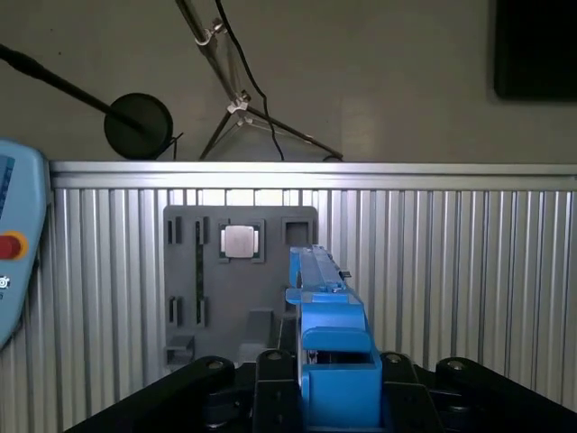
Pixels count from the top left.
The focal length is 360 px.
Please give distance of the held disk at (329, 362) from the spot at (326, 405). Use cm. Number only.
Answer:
1.4
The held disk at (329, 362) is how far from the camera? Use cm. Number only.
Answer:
11.0
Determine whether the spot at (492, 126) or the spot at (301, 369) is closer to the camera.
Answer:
spot at (301, 369)
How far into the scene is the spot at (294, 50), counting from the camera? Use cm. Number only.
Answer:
127.2
